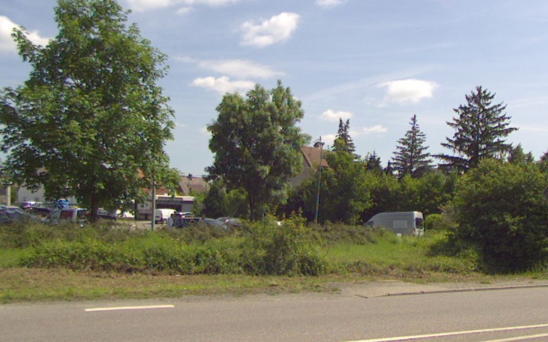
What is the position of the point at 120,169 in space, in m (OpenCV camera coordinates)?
(-5.49, -0.03, 20.63)

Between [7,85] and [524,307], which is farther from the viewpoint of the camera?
[7,85]

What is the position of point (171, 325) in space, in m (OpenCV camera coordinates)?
(-1.45, 2.11, 7.99)

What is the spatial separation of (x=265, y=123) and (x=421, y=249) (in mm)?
10392

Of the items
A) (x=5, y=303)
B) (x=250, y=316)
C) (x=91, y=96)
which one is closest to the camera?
(x=250, y=316)

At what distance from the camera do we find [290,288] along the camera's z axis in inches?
490

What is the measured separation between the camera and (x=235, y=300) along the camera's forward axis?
34.1 ft

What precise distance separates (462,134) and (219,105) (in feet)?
153

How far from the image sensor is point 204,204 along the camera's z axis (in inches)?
2703

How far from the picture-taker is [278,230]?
18.0 meters

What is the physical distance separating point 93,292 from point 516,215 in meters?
18.9

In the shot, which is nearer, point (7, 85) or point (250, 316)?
point (250, 316)

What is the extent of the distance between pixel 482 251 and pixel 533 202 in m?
2.78

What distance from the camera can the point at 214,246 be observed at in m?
17.3

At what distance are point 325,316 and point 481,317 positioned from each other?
2574mm

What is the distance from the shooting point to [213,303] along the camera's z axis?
10.2 meters

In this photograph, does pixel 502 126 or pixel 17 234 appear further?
pixel 502 126

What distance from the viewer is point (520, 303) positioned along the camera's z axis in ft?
35.4

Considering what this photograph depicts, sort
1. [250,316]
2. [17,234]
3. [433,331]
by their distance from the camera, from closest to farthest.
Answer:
[433,331]
[250,316]
[17,234]

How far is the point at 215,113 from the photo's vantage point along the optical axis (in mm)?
29408

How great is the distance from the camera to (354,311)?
9.60 metres

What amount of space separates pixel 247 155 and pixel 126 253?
12.9 meters

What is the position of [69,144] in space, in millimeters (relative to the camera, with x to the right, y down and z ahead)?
(-6994, -843, 19830)
